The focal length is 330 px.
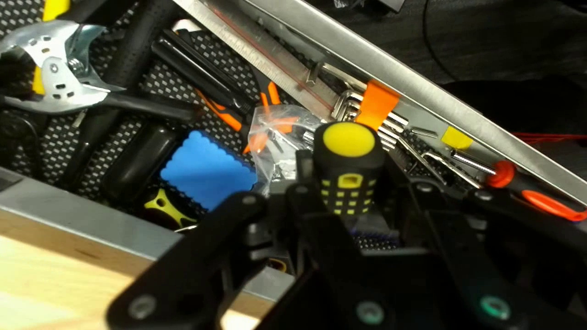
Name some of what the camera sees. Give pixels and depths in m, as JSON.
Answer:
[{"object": "orange-and-black screwdriver", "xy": [540, 193], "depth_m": 0.305}]

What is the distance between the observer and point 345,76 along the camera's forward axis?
0.253m

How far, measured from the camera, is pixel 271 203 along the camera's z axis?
5.01 inches

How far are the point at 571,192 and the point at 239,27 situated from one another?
302mm

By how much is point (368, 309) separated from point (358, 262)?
0.016 m

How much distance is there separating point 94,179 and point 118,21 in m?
0.126

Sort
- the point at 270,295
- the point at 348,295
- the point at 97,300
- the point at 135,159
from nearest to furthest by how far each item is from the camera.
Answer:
the point at 348,295 → the point at 97,300 → the point at 270,295 → the point at 135,159

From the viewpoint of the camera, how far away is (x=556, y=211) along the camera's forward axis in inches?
12.11

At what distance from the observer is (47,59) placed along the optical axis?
22.0cm

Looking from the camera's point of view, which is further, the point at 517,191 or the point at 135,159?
the point at 517,191

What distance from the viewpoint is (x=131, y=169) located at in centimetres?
25.2

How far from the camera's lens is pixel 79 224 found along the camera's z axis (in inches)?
7.61

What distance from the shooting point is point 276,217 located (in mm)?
120

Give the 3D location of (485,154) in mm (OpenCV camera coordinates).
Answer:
(166, -6, 294)

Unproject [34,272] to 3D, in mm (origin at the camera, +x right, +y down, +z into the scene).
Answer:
(-133, 56, 170)

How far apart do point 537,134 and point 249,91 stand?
2.381 ft

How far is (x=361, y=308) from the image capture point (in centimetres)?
7.1

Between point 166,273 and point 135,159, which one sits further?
point 135,159
